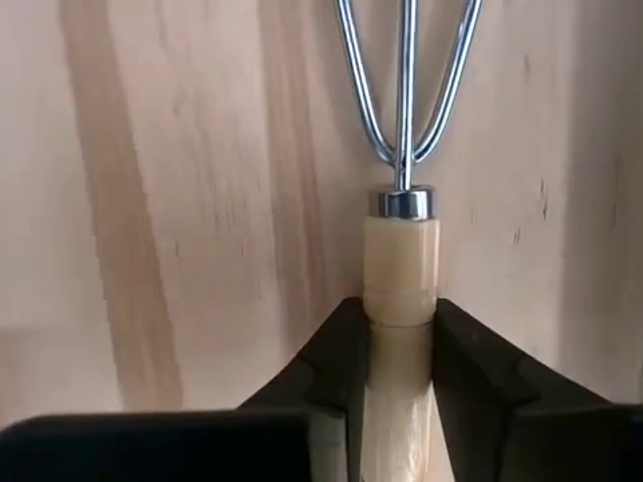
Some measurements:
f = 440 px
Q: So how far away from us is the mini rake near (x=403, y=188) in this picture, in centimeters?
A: Roughly 9.2 cm from the viewpoint.
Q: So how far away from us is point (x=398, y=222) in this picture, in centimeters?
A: Roughly 9.2 cm from the viewpoint.
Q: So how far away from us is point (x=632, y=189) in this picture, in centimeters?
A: Roughly 9.0 cm from the viewpoint.
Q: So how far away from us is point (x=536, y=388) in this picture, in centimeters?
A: Roughly 6.0 cm from the viewpoint.
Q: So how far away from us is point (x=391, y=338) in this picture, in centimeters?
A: Roughly 9.5 cm from the viewpoint.
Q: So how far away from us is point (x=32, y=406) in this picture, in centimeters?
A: Roughly 11.7 cm from the viewpoint.
